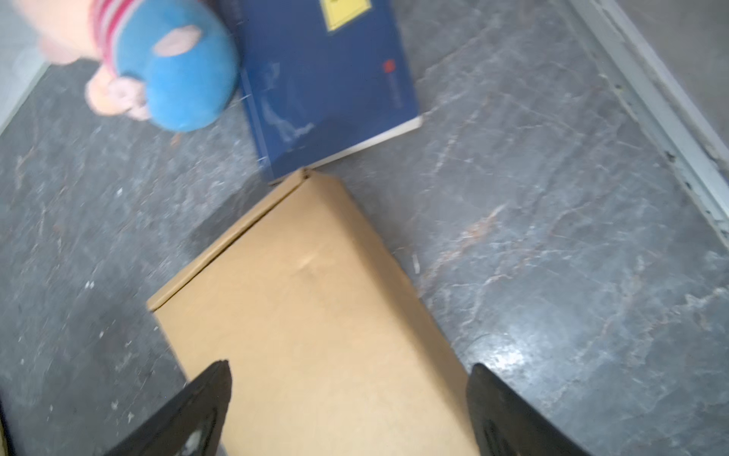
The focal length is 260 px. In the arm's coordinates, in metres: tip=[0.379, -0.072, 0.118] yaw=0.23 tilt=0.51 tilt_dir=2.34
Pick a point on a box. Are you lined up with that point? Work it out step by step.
Box: pixel (297, 301)
Spot straight below the gripper: (371, 319)
Offset right in the image: about -0.046 m
Offset up in the image: about 0.007 m
Image right, in the arm's axes = (cos(yaw), sin(yaw)) = (cos(0.23), sin(0.23)) = (0.974, 0.228)
Image up, in the arm's axes = (-sin(yaw), cos(yaw)) = (-0.228, 0.974)
Move = offset right * image right + offset up * image up = -0.046 * (0.974, 0.228) + 0.007 * (-0.228, 0.974) = (-0.046, -0.004) m
New position = tip + move = (0.379, -0.072) + (-0.046, -0.004) = (0.333, -0.076) m
Distance to move = sqrt((-0.046)^2 + (-0.004)^2) = 0.046 m
Lined up (within 0.02 m)? 0.046 >= 0.02, so no
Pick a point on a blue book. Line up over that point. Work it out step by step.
Blue book: pixel (330, 98)
Spot straight below the gripper: (371, 319)
Offset right in the image: about -0.036 m
Offset up in the image: about 0.135 m
Image right, in the arm's axes = (cos(yaw), sin(yaw)) = (cos(0.23), sin(0.23)) = (0.974, 0.228)
Image up, in the arm's axes = (-sin(yaw), cos(yaw)) = (-0.228, 0.974)
Move = offset right * image right + offset up * image up = -0.036 * (0.974, 0.228) + 0.135 * (-0.228, 0.974) = (-0.066, 0.123) m
New position = tip + move = (0.379, -0.072) + (-0.066, 0.123) = (0.313, 0.051) m
Distance to move = sqrt((-0.066)^2 + 0.123^2) = 0.140 m
Already lined up (within 0.02 m)? 0.140 >= 0.02, so no
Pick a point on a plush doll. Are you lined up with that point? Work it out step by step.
Plush doll: pixel (163, 46)
Spot straight below the gripper: (371, 319)
Offset right in the image: about -0.126 m
Offset up in the image: about 0.153 m
Image right, in the arm's axes = (cos(yaw), sin(yaw)) = (cos(0.23), sin(0.23)) = (0.974, 0.228)
Image up, in the arm's axes = (-sin(yaw), cos(yaw)) = (-0.228, 0.974)
Move = offset right * image right + offset up * image up = -0.126 * (0.974, 0.228) + 0.153 * (-0.228, 0.974) = (-0.158, 0.120) m
New position = tip + move = (0.379, -0.072) + (-0.158, 0.120) = (0.221, 0.048) m
Distance to move = sqrt((-0.158)^2 + 0.120^2) = 0.198 m
Lined up (within 0.02 m)? 0.198 >= 0.02, so no
